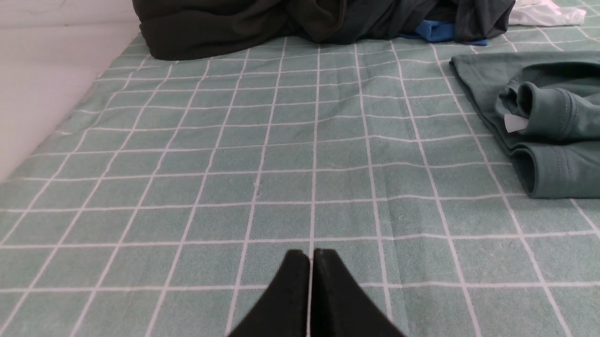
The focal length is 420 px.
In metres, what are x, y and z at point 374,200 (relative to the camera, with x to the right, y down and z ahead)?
(0.056, 0.021, 0.329)

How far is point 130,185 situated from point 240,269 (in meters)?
0.146

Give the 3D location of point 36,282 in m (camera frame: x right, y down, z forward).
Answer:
(-0.184, 0.075, 0.293)

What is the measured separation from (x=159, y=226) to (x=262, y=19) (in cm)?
35.4

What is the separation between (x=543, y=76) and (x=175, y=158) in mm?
366

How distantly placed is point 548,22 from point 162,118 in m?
0.521

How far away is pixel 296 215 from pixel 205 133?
15.7cm

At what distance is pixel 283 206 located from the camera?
0.332 meters

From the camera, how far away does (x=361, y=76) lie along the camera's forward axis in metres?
0.494

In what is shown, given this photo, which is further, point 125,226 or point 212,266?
point 125,226

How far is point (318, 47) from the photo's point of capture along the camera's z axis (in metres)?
0.569

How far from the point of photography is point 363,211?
12.64 inches

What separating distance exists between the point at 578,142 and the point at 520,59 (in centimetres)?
20.7

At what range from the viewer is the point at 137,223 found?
332mm

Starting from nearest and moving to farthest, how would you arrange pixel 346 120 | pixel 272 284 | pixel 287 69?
pixel 272 284 → pixel 346 120 → pixel 287 69

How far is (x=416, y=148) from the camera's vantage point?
1.239 feet

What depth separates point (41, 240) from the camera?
32.6cm

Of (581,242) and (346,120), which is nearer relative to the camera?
(581,242)

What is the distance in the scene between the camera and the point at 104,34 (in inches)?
28.17

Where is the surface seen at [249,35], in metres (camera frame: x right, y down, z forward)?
(-0.071, -0.186, 0.568)

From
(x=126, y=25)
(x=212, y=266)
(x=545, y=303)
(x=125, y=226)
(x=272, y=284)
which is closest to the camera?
(x=272, y=284)

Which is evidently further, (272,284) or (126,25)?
(126,25)

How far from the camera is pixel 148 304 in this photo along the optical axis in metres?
0.273
